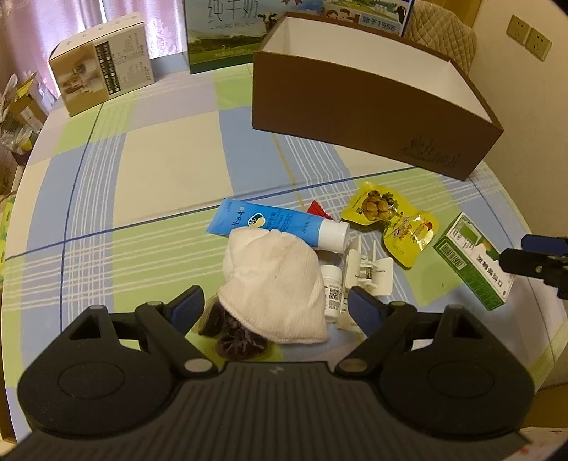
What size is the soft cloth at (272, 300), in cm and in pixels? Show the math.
Actual size ≈ 8.3 cm
Opposite edges: (272, 341), (274, 229)
Size in pixels = √((274 - 272)² + (341 - 229)²) = 112 px
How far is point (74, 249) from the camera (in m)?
0.239
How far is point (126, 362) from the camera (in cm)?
5.5
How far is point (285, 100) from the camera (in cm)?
30.3
